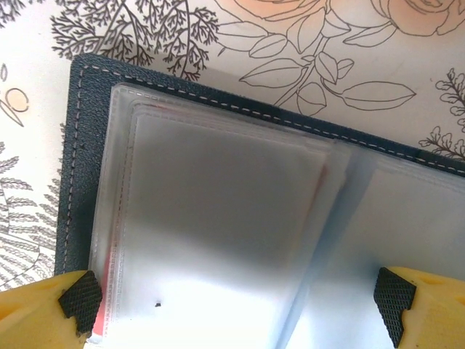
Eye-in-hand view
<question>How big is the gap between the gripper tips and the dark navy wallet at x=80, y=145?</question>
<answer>6.7 cm</answer>
